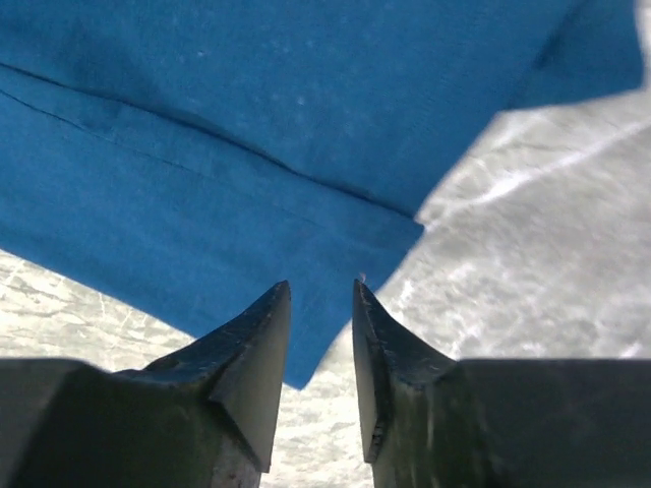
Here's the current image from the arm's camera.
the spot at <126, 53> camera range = 6.3 inches
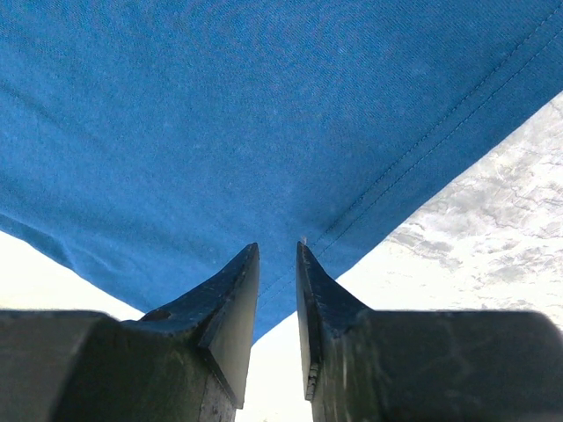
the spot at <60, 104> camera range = 5.9 inches
